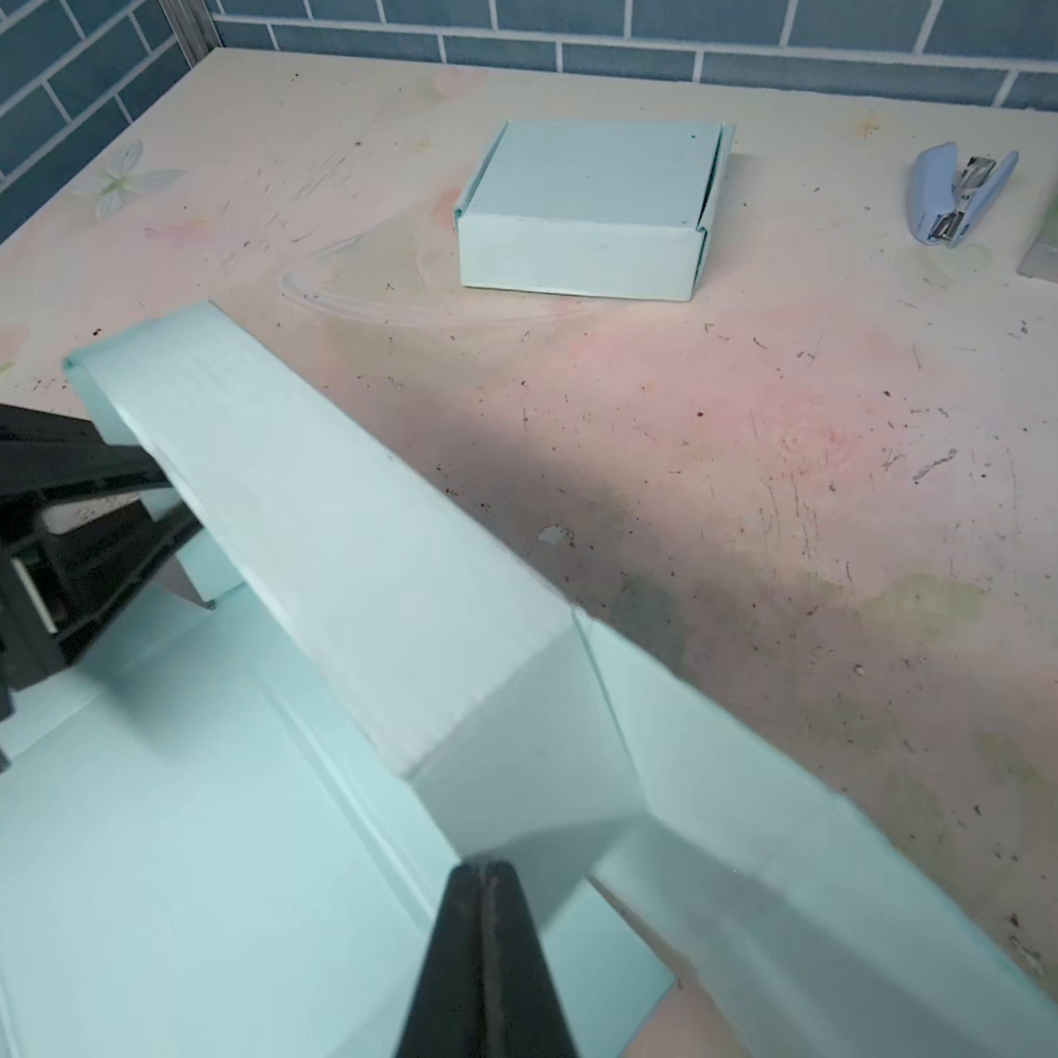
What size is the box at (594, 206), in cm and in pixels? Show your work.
True size ≈ 15.6 cm
Edge pixels: (459, 200), (714, 212)
Apparent size = √((714 − 459)² + (212 − 200)²) = 255 px
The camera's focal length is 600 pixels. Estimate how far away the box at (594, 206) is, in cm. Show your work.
Distance from the camera = focal length × true size ÷ apparent size = 600 × 15.6 ÷ 255 = 36.7 cm
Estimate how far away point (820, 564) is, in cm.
28.0
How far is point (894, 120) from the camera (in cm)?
41.9
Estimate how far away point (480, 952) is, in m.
0.074
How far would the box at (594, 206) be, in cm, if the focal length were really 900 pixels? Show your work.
Distance from the camera = focal length × true size ÷ apparent size = 900 × 15.6 ÷ 255 = 55.1 cm
